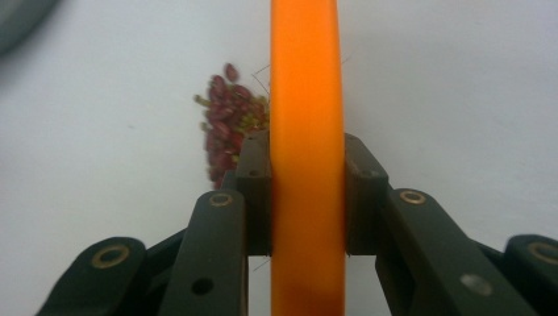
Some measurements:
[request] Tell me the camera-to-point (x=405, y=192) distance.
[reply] roughly 7.5 centimetres
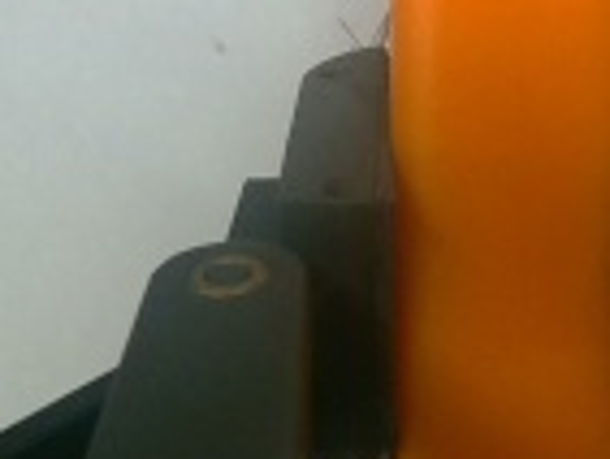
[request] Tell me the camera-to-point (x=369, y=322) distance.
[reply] roughly 7.8 centimetres
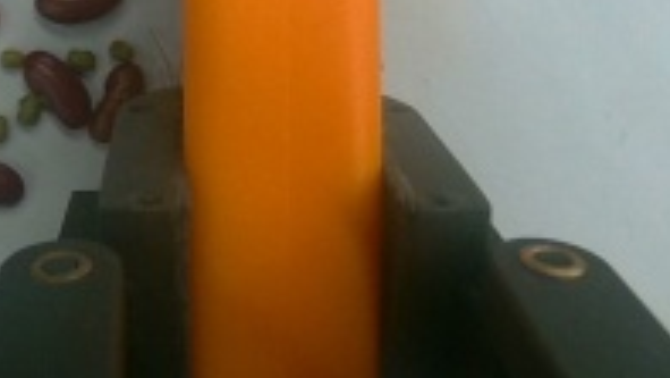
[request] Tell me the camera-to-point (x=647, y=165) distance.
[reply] roughly 21.0 centimetres
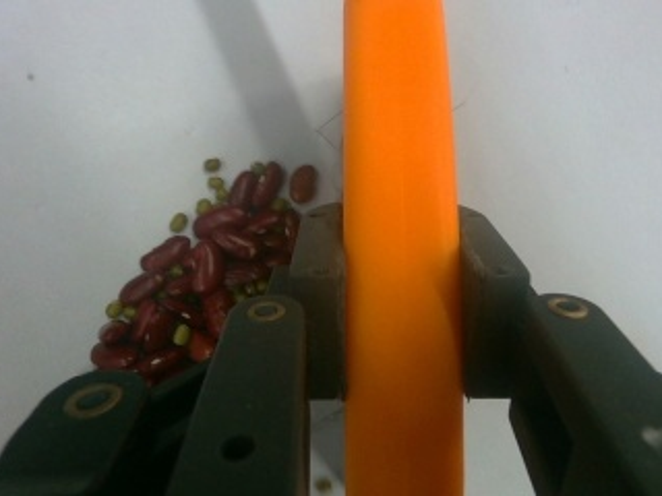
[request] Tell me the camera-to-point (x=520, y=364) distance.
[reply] roughly 7.4 centimetres
